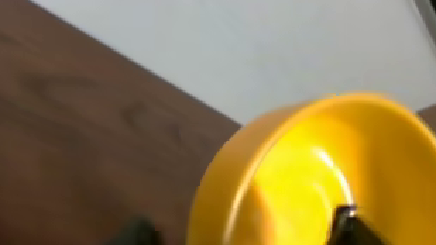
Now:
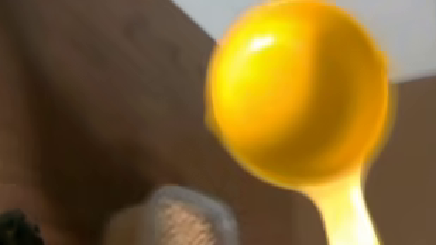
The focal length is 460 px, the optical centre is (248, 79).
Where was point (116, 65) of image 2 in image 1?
[119, 153]
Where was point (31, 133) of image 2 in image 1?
[43, 236]
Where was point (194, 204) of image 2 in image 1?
out of view
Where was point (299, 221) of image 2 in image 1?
out of view
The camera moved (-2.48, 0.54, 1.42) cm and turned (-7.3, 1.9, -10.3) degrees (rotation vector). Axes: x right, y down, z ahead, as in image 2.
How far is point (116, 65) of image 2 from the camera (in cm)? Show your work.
Match in image 1: (119, 153)
Lens distortion: small
Corrected for the turn = (119, 153) rotated by (7.3, -1.9, 10.3) degrees = (98, 69)
Parallax in x = 98 - 116 = -18 px
Pixels from centre = 98 - 248 = -150 px
Depth = (focal length * move right - pixels from centre * move ahead) / parallax = (460 * (-2.48) - (-150) * 1.42) / (-18) = (-1140.8 - (-213)) / (-18) = -927.8 / (-18) = 51.5 cm
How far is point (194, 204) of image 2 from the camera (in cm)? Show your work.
Match in image 1: out of view, so can't triangulate
Depth ≈ 48.3 cm
